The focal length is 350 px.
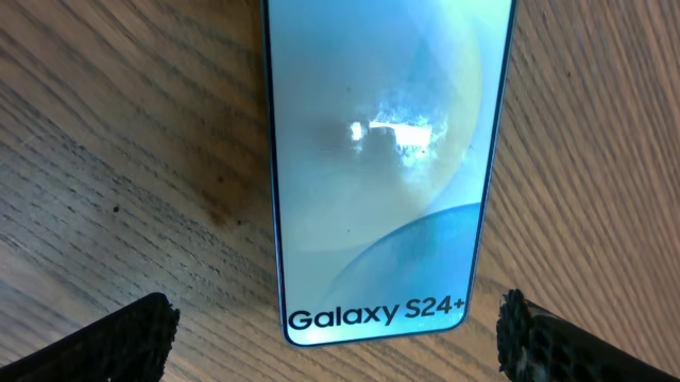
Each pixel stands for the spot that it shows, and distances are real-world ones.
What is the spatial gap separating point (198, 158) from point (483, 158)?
0.097 m

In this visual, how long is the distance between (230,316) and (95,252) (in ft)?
0.173

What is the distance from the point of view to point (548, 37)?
0.399 feet

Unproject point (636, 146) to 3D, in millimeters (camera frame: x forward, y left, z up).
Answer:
(143, -124, 19)

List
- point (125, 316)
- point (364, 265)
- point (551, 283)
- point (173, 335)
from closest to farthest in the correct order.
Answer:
point (125, 316) → point (173, 335) → point (364, 265) → point (551, 283)

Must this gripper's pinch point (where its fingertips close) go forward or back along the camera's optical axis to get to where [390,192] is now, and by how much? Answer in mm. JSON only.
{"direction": "forward", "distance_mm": 24}

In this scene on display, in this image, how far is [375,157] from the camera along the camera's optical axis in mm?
114

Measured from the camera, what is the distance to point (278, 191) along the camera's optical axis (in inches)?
4.44

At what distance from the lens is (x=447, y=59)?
0.107 metres

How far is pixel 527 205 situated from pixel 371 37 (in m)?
0.095

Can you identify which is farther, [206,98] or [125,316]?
[206,98]

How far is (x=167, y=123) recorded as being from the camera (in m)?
0.108

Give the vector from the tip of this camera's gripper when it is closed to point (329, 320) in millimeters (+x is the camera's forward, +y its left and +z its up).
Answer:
(38, 3, -16)

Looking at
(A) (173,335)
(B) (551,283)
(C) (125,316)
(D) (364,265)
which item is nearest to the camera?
(C) (125,316)

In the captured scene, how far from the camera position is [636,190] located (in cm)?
15.1

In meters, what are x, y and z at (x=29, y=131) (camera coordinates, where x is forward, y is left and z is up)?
(0.102, 0.093, 0.018)

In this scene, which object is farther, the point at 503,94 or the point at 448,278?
the point at 448,278

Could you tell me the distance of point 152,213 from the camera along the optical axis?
0.116 meters

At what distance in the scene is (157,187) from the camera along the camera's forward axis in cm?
11.4

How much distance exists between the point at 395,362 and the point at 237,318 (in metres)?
0.076

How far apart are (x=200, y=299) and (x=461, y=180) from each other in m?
0.106

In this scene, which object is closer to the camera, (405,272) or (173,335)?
(173,335)

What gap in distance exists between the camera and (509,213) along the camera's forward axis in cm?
14.3

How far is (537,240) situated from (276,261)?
112 millimetres

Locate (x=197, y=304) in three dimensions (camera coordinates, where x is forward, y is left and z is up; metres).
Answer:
(0.131, 0.055, -0.043)

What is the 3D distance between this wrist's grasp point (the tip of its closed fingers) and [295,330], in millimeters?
45

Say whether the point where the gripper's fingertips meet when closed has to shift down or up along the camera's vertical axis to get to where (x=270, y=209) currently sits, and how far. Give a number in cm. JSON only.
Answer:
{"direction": "up", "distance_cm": 2.7}
